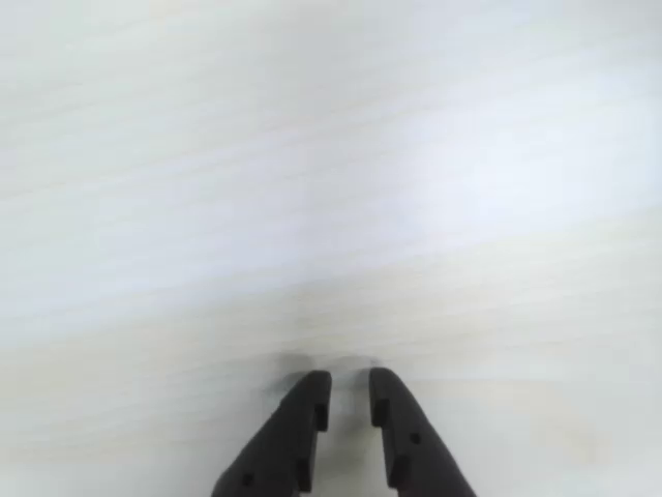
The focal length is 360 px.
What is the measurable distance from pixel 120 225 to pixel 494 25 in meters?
0.148

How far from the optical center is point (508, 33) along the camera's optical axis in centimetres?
12.0

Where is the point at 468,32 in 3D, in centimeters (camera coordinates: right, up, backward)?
(5.6, 8.1, -12.1)

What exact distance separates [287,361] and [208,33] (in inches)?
4.78

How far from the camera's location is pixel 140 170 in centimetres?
13.3

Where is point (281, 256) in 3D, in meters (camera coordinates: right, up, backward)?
(-0.007, 0.006, -0.127)

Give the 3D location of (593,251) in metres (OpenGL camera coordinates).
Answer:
(0.094, 0.007, -0.117)

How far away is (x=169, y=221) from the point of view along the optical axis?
13.2cm

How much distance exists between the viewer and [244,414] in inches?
5.05

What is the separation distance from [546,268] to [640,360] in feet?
0.139

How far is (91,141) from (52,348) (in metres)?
0.079

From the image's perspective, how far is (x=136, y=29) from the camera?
0.438 ft

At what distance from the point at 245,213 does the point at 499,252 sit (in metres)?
0.087

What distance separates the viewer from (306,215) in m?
0.126

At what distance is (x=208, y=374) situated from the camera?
0.130 m

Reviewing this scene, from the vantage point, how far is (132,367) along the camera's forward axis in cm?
13.2

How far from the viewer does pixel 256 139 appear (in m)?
0.129
